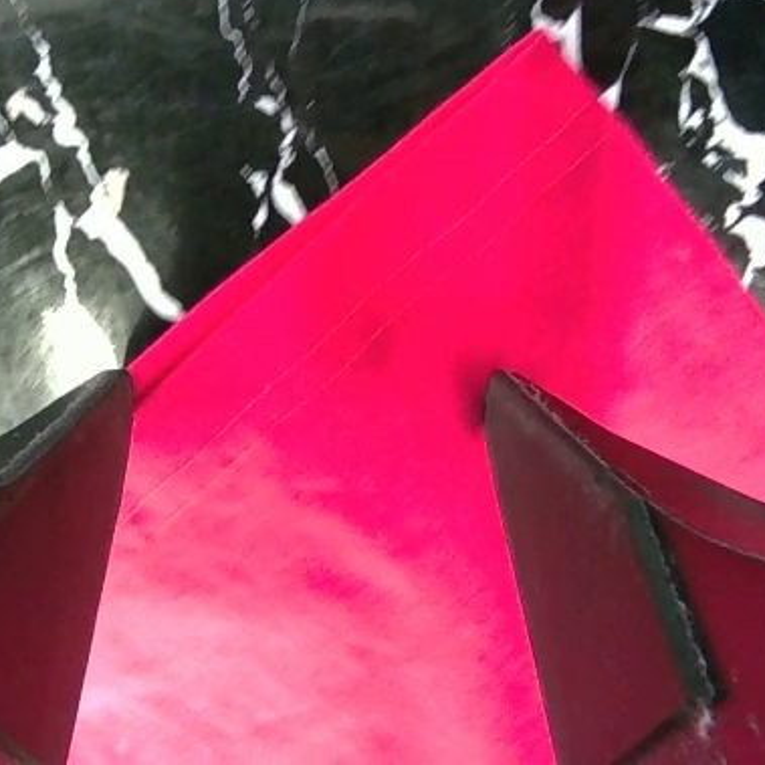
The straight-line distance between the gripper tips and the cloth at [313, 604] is 5 centimeters.
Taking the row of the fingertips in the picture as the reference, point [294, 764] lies below it.
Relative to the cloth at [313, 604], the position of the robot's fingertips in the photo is higher.
